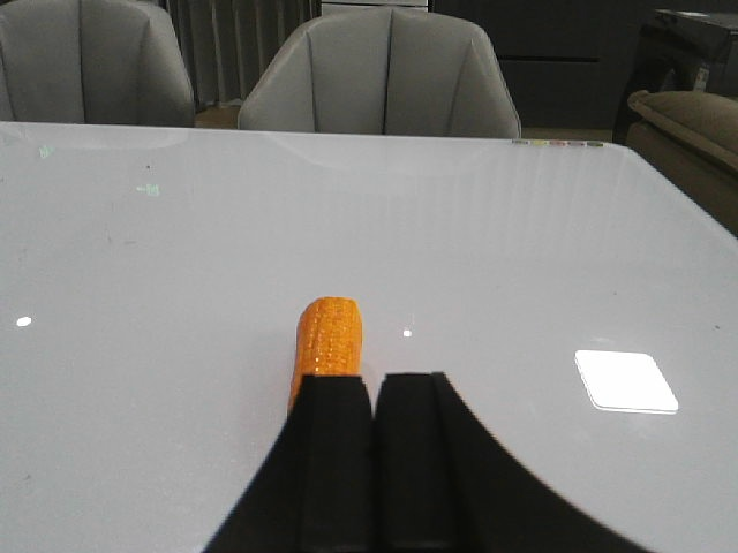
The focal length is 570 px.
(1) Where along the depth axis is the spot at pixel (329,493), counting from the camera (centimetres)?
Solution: Around 8.2cm.
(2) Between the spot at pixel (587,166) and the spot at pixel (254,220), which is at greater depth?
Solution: The spot at pixel (587,166).
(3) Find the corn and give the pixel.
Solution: (329,339)
